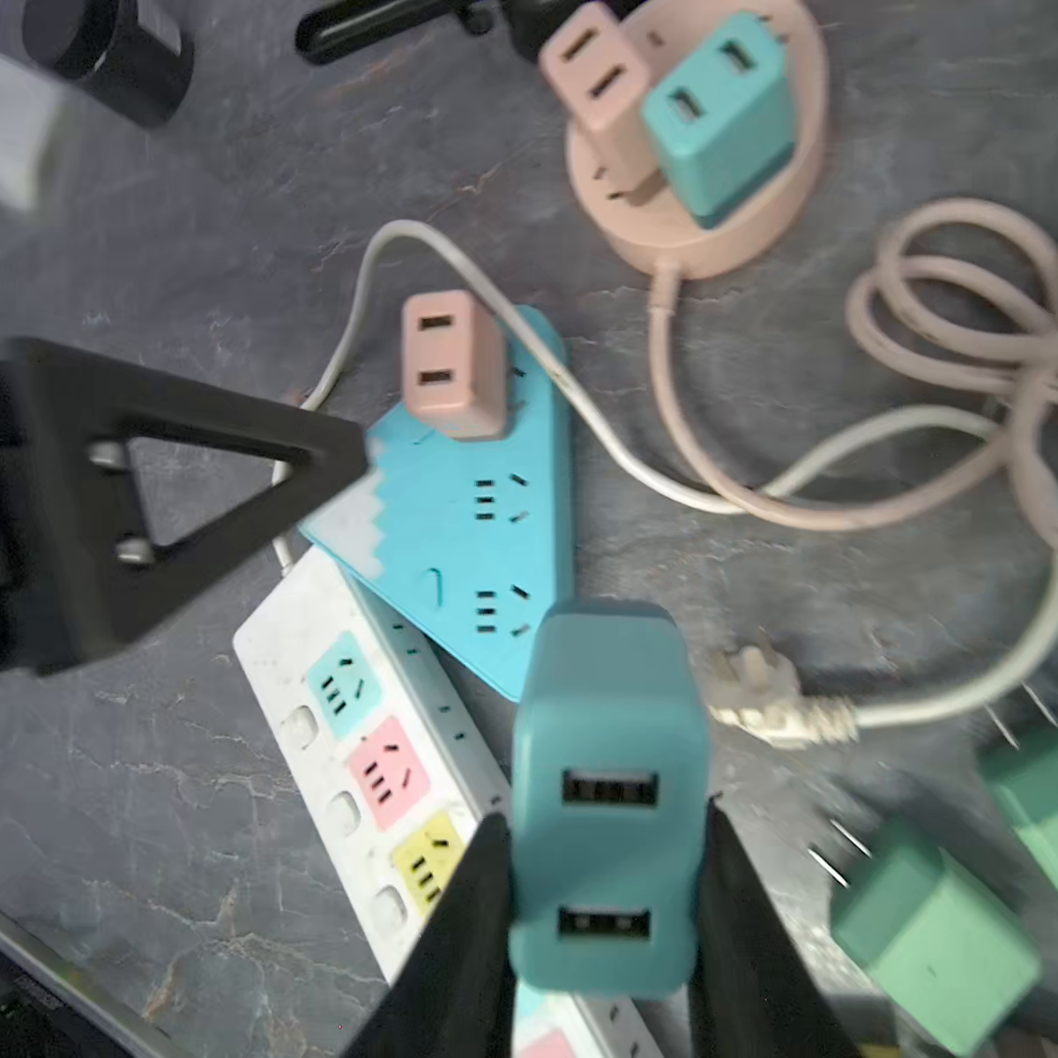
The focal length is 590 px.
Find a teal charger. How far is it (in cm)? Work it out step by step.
Pixel: (610, 729)
Edges: (513, 795), (706, 802)
Span in the image = √((706 − 513)² + (802 − 795)²) = 193 px
Actual span ≈ 2.5 cm
Distance from the camera = focal length × actual span ÷ span in the image = 590 × 2.5 ÷ 193 = 7.6 cm
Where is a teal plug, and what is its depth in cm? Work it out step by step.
Pixel: (722, 108)
Edges: (679, 63), (776, 174)
Span in the image = √((776 − 679)² + (174 − 63)²) = 147 px
Actual span ≈ 4.8 cm
Distance from the camera = focal length × actual span ÷ span in the image = 590 × 4.8 ÷ 147 = 19.3 cm
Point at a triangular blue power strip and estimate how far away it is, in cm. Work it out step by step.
Pixel: (445, 531)
Edges: (404, 614), (567, 410)
Span in the image = √((567 − 404)² + (614 − 410)²) = 261 px
Actual span ≈ 10.4 cm
Distance from the camera = focal length × actual span ÷ span in the image = 590 × 10.4 ÷ 261 = 23.5 cm
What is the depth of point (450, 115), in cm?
30.7
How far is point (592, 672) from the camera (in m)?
0.081
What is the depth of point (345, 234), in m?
0.327
